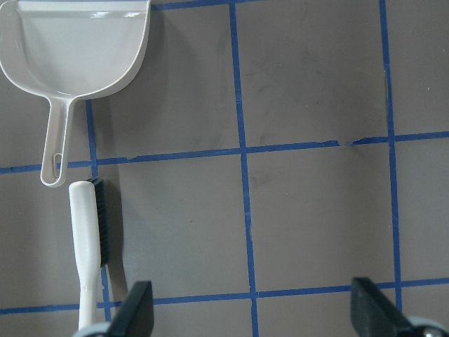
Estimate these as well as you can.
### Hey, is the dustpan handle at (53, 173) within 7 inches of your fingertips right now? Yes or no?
no

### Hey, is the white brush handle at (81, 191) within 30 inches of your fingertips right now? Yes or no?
yes

